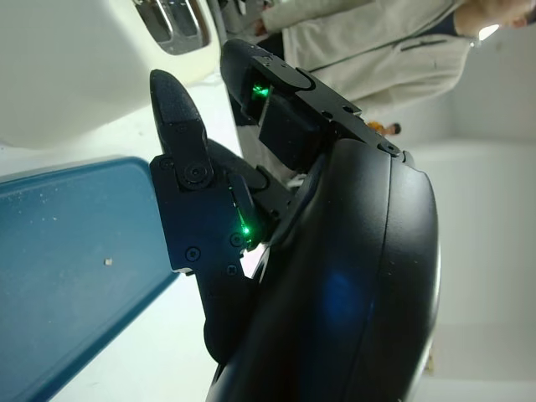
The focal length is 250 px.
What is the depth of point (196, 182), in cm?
7.7
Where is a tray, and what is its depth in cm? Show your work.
Position in the image: (67, 251)
Edge pixels: (88, 164), (88, 363)
Span in the image = 363 - 164 = 199 px
Physical span ≈ 19.0 cm
Depth = focal length * physical span / span in the image = 250 * 19.0 / 199 = 23.9 cm
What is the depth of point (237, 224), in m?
0.076
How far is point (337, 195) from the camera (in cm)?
6.2
